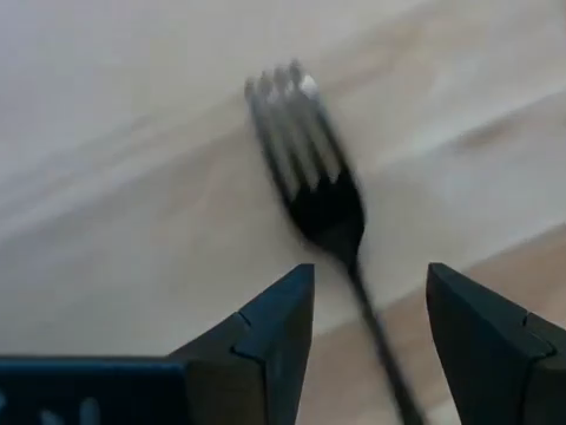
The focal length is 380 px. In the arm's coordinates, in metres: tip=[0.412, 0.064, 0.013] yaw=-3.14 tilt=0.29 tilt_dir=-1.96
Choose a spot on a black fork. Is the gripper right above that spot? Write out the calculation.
Black fork: at (313, 178)
Spot straight below the gripper: (362, 265)
Offset right in the image ≈ -0.017 m
Offset up in the image ≈ 0.030 m
Image right, in the arm's axes = (cos(yaw), sin(yaw)) = (cos(-3.14), sin(-3.14)) = (-1.000, -0.002)
Image up, in the arm's axes = (-sin(yaw), cos(yaw)) = (0.002, -1.000)
Move = offset right · image right + offset up · image up = -0.017 · (-1.000, -0.002) + 0.030 · (0.002, -1.000) = (0.017, -0.030) m
Goal = tip + move = (0.412, 0.064) + (0.017, -0.030) = (0.429, 0.034) m
Distance to move = √(0.017² + (-0.030)²) = 0.034 m
Lined up (within 0.02 m)? 0.034 ≥ 0.02, so no
